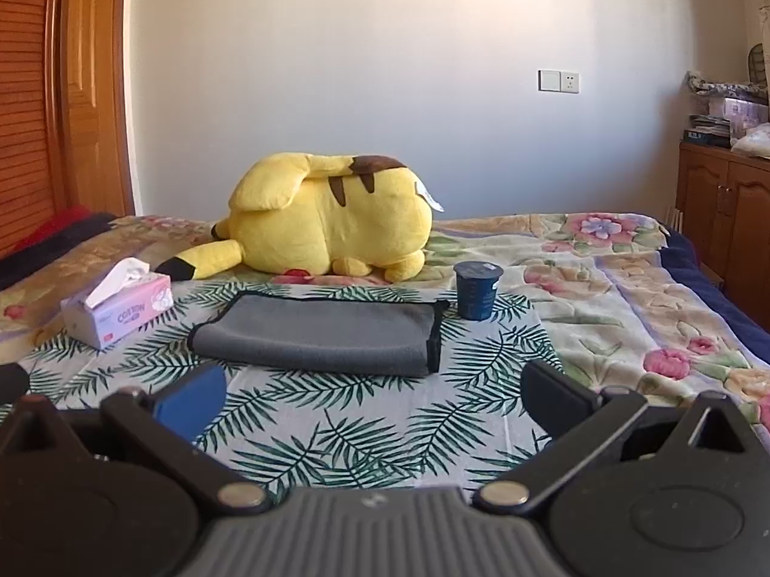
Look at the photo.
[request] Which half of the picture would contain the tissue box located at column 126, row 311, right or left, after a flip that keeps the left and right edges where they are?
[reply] Left.
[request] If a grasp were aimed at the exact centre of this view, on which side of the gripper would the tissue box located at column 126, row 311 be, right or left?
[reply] Left.
